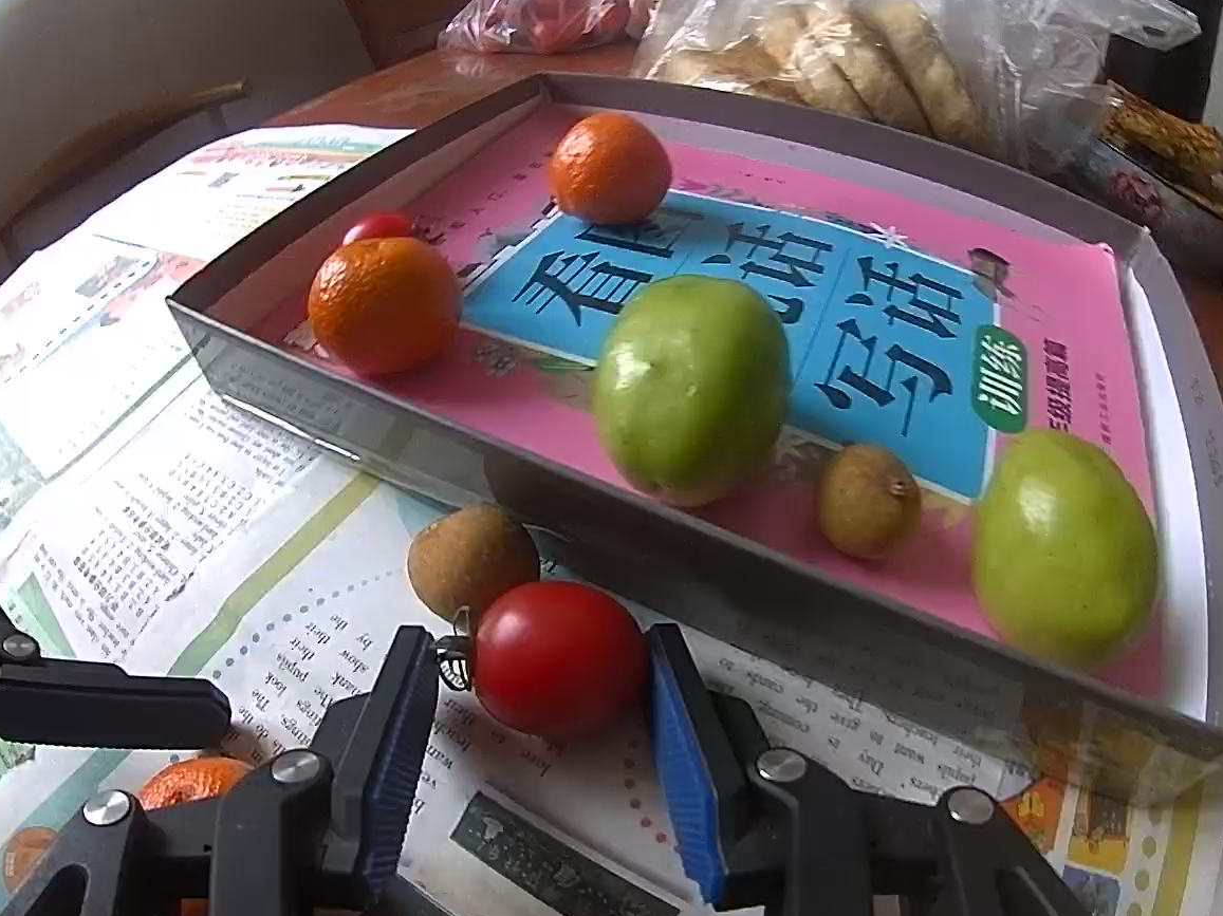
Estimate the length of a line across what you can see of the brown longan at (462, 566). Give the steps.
Physical size ≈ 2.5 cm
Opposite edges: (421, 601), (517, 523)
Size in the image = √((517 − 421)² + (601 − 523)²) = 124 px
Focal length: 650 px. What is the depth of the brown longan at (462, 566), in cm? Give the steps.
Distance from the camera = focal length × physical size / size in the image = 650 × 2.5 / 124 = 13.1 cm
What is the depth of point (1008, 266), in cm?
19.3
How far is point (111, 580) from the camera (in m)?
0.155
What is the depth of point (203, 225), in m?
0.306
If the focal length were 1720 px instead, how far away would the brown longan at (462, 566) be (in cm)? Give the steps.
Distance from the camera = focal length × physical size / size in the image = 1720 × 2.5 / 124 = 34.7 cm
